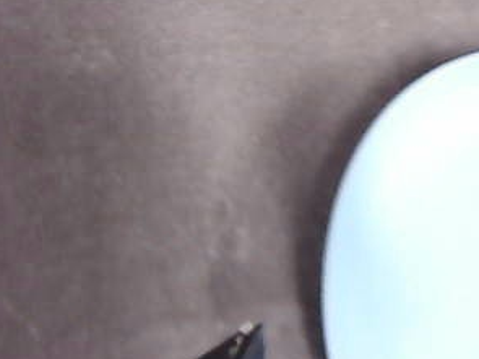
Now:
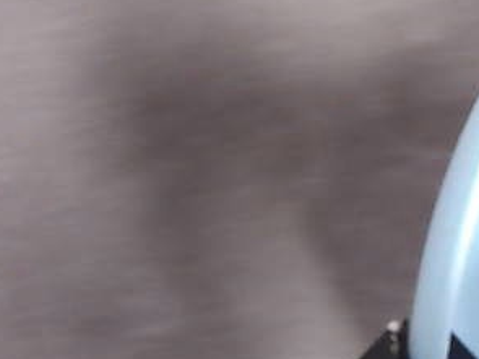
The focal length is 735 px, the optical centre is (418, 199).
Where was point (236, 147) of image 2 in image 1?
[321, 101]
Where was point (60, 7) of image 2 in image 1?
out of view
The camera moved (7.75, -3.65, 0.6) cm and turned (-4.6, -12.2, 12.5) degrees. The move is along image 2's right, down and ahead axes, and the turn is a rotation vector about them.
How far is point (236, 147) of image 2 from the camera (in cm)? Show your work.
Match in image 1: (321, 101)
Lens distortion: small
Without the rotation = (321, 101) rotated by (4.6, 12.2, -12.5) degrees = (451, 48)
Shift in x = 451 - 236 = 215 px
Pixels from centre = 451 - 418 = 33 px
Depth = (focal length · move right - pixels from centre · move ahead) / shift = (735 · 7.75 - 33 · 0.6) / 215 = (5696.25 - 19.8) / 215 = 5676.45 / 215 = 26.4 cm
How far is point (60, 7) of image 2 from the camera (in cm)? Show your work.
Match in image 1: out of view, so can't triangulate
Depth by eye ≈ 27.1 cm
